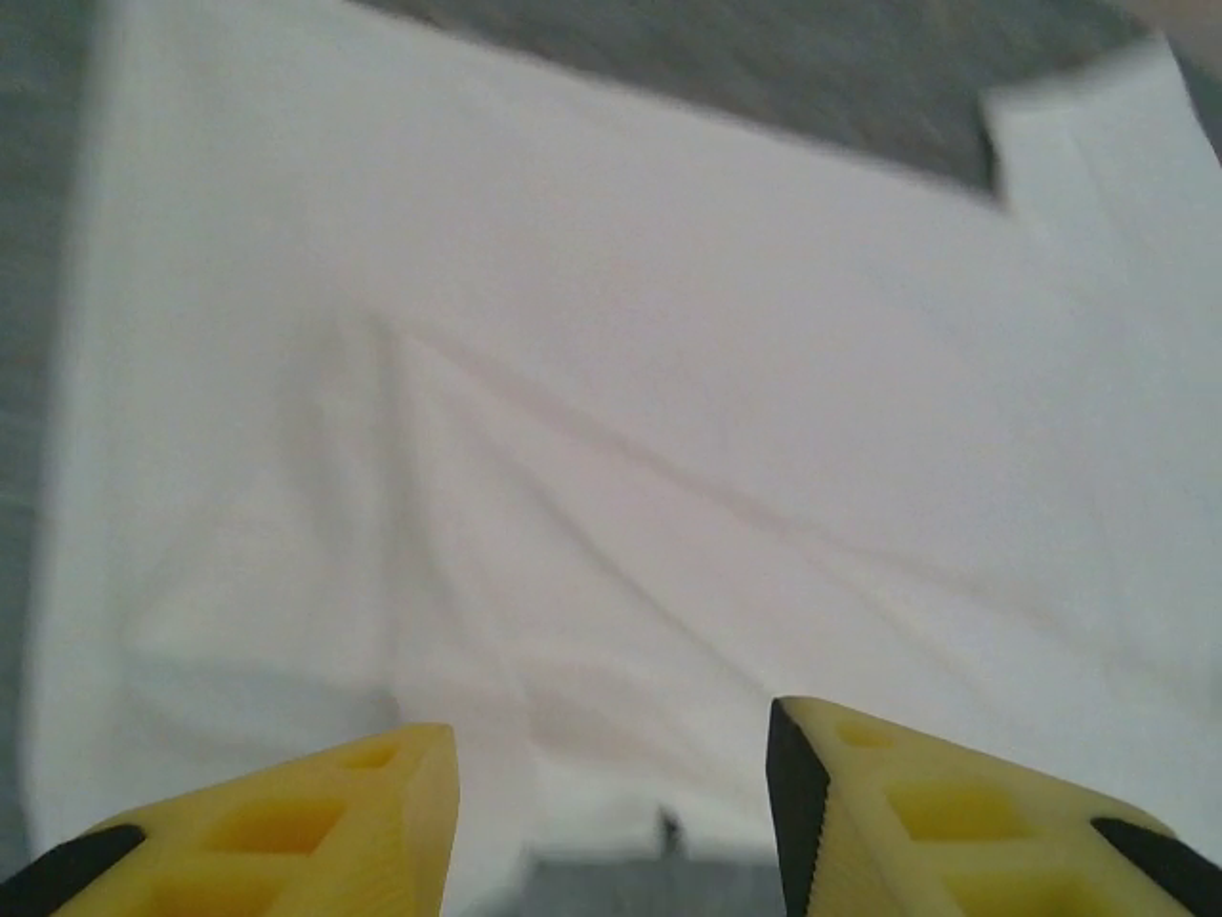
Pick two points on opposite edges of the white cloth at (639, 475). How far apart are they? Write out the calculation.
Physical size ~ 29.4 cm
Edges: (620, 851), (658, 100)
Size in pixels = sqrt((658 - 620)**2 + (851 - 100)**2) = 752 px
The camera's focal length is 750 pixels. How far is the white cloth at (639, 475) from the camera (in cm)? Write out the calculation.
Depth = focal length * physical size / size in pixels = 750 * 29.4 / 752 = 29.3 cm
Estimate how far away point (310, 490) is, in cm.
24.4
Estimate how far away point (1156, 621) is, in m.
0.382
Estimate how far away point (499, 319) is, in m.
0.275
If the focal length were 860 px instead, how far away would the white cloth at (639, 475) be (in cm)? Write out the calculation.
Depth = focal length * physical size / size in pixels = 860 * 29.4 / 752 = 33.6 cm
